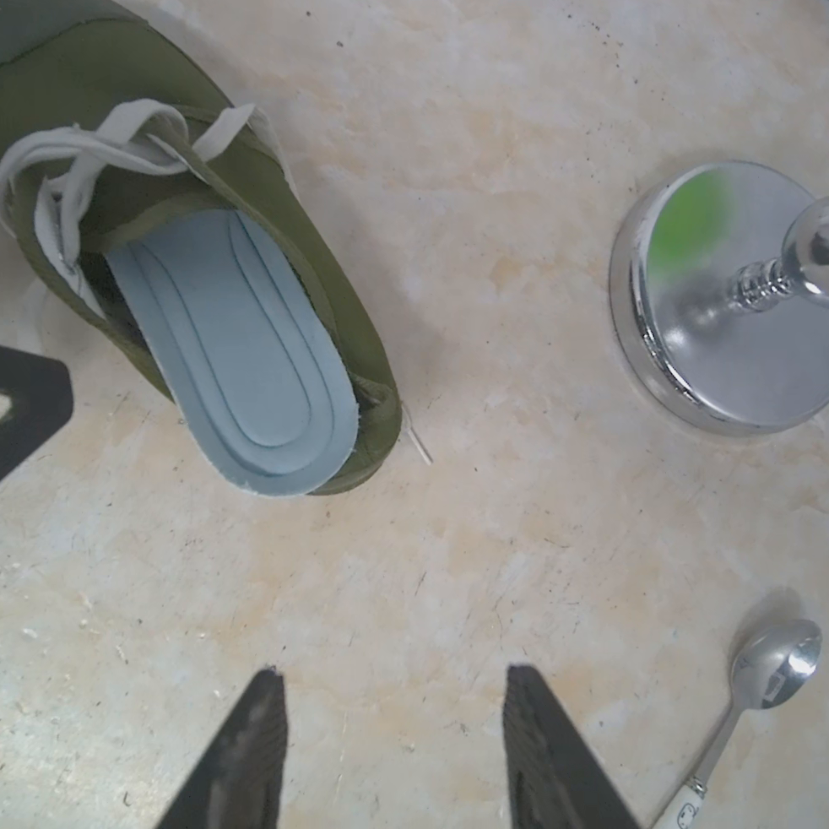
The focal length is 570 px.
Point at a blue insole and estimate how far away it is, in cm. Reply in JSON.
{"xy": [239, 344], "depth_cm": 21.0}
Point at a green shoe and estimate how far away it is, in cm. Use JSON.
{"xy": [89, 72], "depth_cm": 22.6}
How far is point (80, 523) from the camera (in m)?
0.253
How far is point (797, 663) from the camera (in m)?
0.287
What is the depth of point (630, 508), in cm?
30.1
